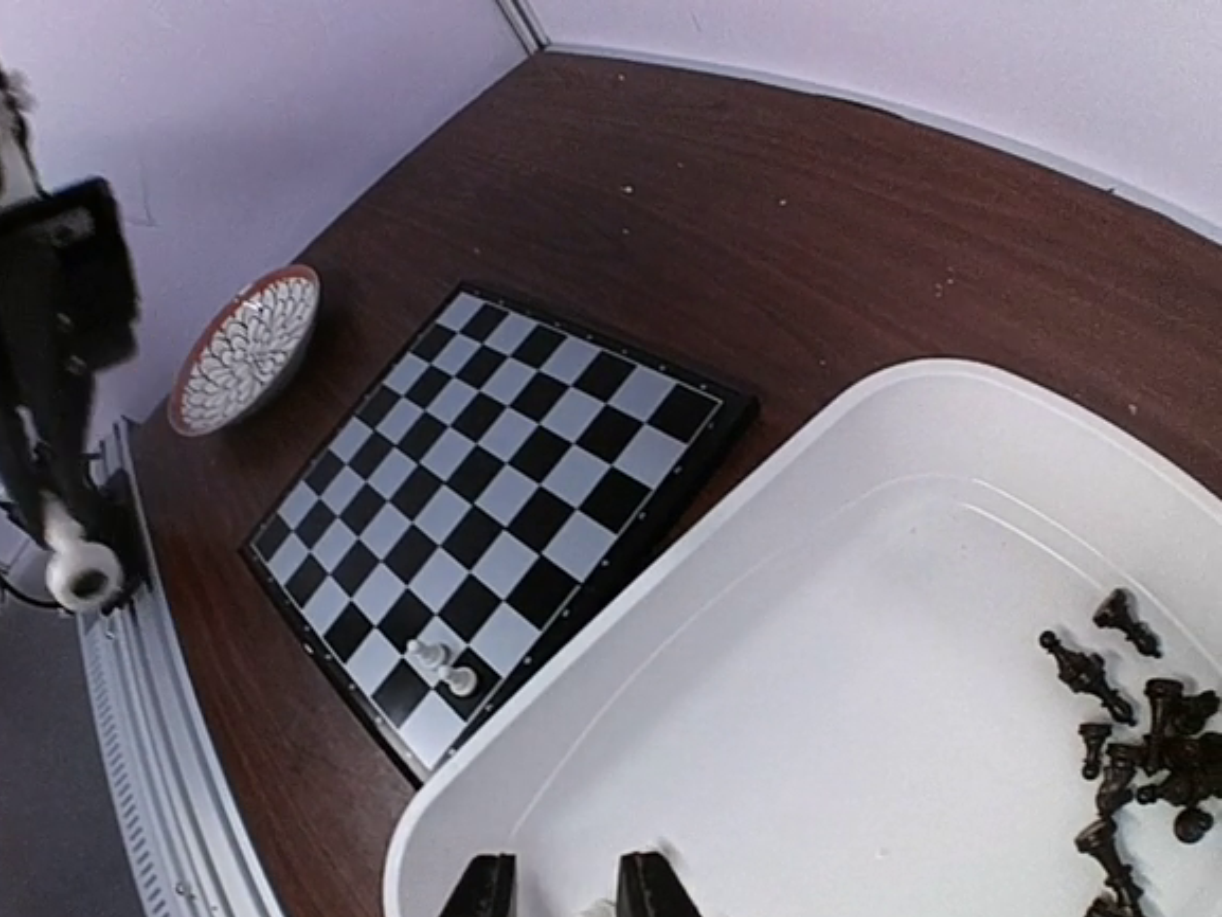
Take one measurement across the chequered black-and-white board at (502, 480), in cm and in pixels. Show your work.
Real size ≈ 27.5 cm
Edges: (331, 677), (622, 344)
Apparent size = sqrt((622 - 331)^2 + (677 - 344)^2) = 442 px
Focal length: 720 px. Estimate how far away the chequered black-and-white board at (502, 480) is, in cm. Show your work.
Distance from the camera = focal length * real size / apparent size = 720 * 27.5 / 442 = 44.8 cm
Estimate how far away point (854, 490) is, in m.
0.312
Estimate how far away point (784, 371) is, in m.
0.399
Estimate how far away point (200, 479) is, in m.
0.629
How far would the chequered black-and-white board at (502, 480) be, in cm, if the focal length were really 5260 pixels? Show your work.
Distance from the camera = focal length * real size / apparent size = 5260 * 27.5 / 442 = 327.3 cm
